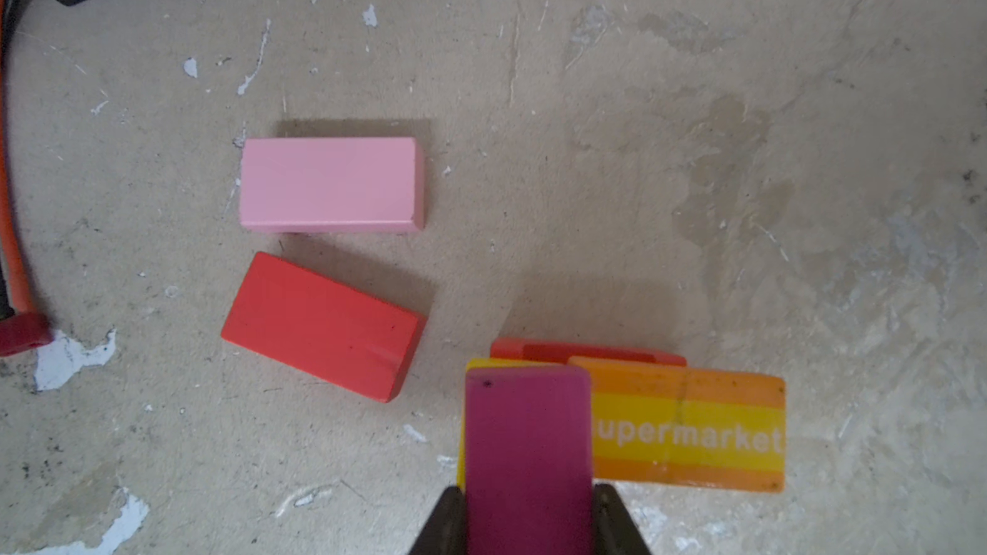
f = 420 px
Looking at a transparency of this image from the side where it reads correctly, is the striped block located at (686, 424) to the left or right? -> right
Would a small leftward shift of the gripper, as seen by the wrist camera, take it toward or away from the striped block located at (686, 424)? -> away from
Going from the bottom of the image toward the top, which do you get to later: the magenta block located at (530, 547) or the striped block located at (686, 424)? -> the striped block
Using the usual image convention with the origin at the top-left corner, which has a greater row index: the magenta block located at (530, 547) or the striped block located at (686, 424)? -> the magenta block
